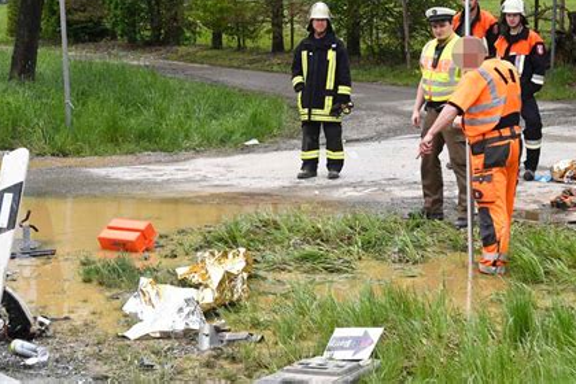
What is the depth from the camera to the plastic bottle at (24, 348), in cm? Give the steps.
Edge pixels: (10, 344), (37, 352)
Actual size parallel to the image plane ≈ 15.8 cm
Size in the image = √((37 − 10)² + (352 − 344)²) = 28 px
Focal length ≈ 1050 px
Depth = focal length × actual size / size in the image = 1050 × 15.8 / 28 = 592.5 cm
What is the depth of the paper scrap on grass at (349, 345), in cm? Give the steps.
Edge pixels: (322, 356), (384, 329)
Actual size parallel to the image plane ≈ 34.0 cm
Size in the image = √((384 − 322)² + (356 − 329)²) = 68 px
Depth = focal length × actual size / size in the image = 1050 × 34.0 / 68 = 525.0 cm
